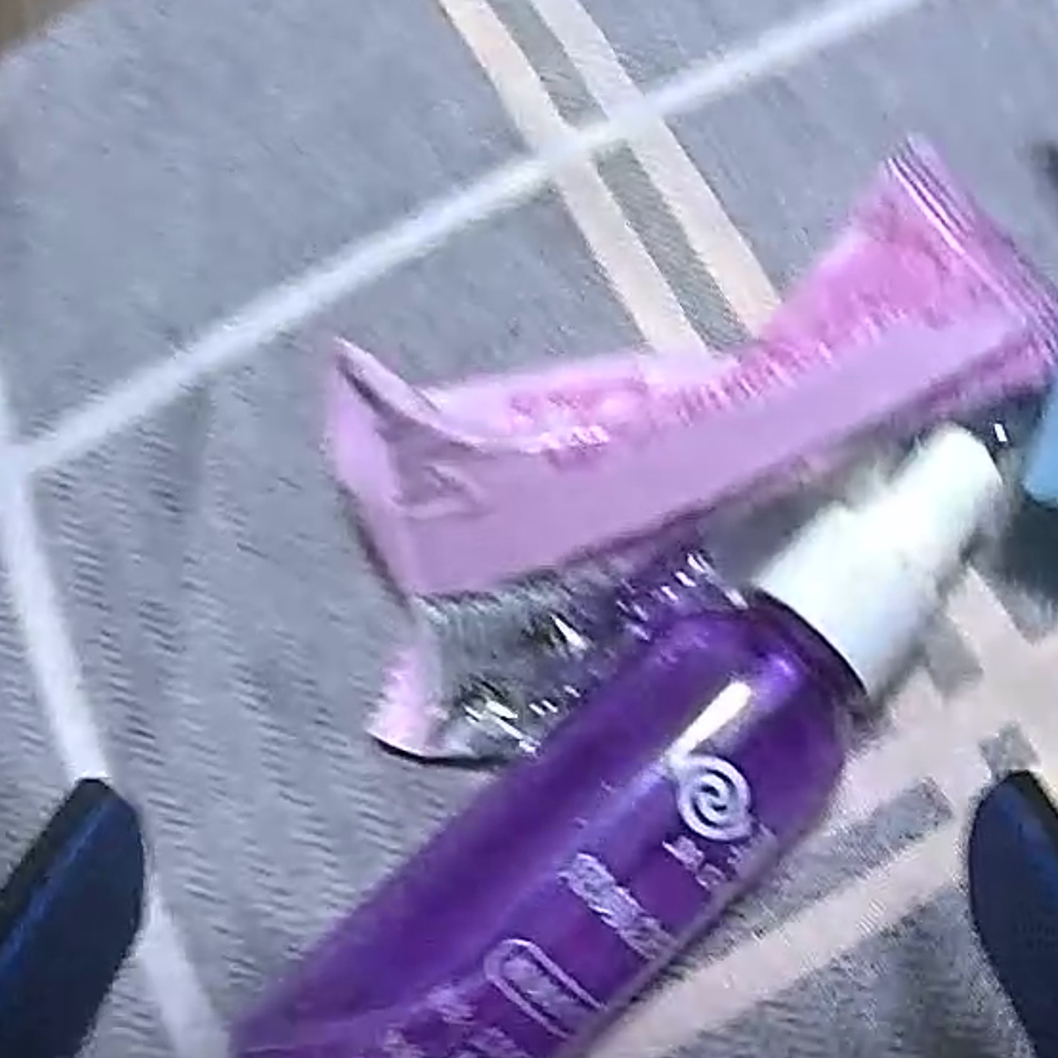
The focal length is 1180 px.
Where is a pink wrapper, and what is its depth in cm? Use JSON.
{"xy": [927, 314], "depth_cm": 16.6}
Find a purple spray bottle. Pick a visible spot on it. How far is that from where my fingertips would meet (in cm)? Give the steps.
Where the fingertips would meet: pixel (553, 799), depth ≈ 13.1 cm
Purple spray bottle: pixel (459, 988), depth ≈ 12.9 cm
Forward = object depth − fingertip depth = 12.9 − 13.1 = -0.2 cm
Right of the fingertips ≈ -1.1 cm
Down from the fingertips ≈ 2.3 cm
Straight-line distance = √(forward² + right² + down²) = √((-0.2)² + (-1.1)² + 2.3²) = 2.6 cm
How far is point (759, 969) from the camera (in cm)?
15.2
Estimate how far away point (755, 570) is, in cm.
15.7
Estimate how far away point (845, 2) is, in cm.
20.6
